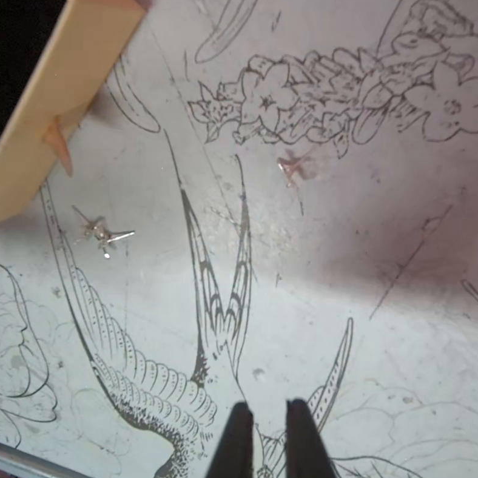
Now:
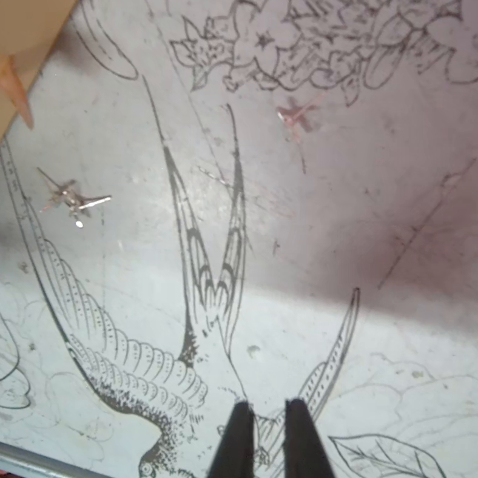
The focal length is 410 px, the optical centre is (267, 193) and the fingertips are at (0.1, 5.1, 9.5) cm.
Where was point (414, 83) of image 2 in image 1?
[395, 140]
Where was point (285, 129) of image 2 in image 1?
[285, 177]
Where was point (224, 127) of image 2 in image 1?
[233, 174]
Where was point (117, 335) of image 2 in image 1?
[137, 355]
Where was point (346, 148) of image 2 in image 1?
[338, 194]
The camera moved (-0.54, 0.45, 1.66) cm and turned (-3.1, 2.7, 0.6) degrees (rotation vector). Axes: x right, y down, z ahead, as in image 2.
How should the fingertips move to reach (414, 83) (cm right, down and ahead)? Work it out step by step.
Same point in image 1: (395, 140)
Lens distortion: small
With the camera's turn undone = (395, 140) rotated by (3.1, -2.7, -0.6) degrees = (374, 117)
Parallax in x = 374 − 414 = -40 px
Pixels from centre = 374 − 267 = 107 px
Depth = (focal length × move right − pixels from centre × move ahead) / parallax = (410 × (-0.54) − 107 × 1.66) / (-40) = (-221.4 − 177.62) / (-40) = -399.02 / (-40) = 10.0 cm
Right of the camera ≈ 3.6 cm
Down from the camera ≈ -2.5 cm
From the fingertips = (right, down, depth) − fingertips = (3.6, -2.5, 10.0) − (0.1, 5.1, 9.5) = (3.5, -7.6, 0.5) cm
Would the fingertips close on that exact spot? no
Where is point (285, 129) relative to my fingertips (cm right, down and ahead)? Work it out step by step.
Same point in image 1: (285, 177)
Lens distortion: small, but non-square pixels can throw off triangulation
Depth ≈ 11.3 cm
Right of the camera ≈ 0.5 cm
Down from the camera ≈ -1.6 cm
From the fingertips = (right, down, depth) − fingertips = (0.5, -1.6, 11.3) − (0.1, 5.1, 9.5) = (0.4, -6.7, 1.8) cm
Would the fingertips close on that exact spot? no
